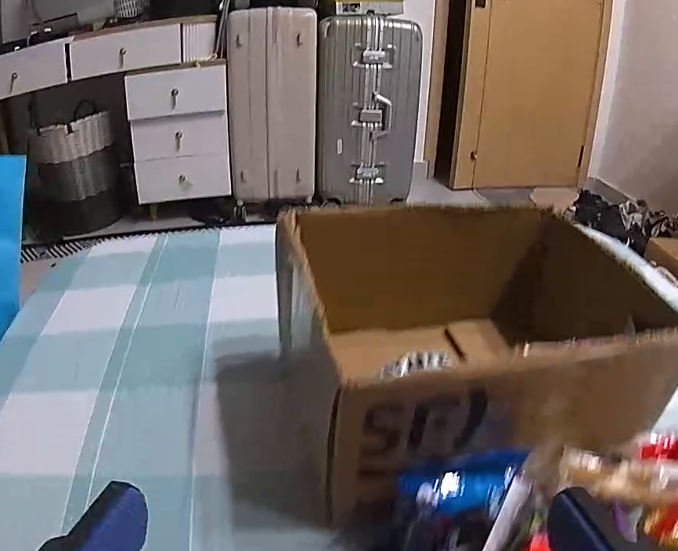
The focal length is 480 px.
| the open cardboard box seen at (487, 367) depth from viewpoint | 6.8 inches |
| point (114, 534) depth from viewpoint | 3.2 inches |
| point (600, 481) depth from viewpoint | 6.4 inches |
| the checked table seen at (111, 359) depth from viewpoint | 13.0 inches |
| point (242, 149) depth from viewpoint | 64.5 inches |
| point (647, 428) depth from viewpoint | 9.1 inches |
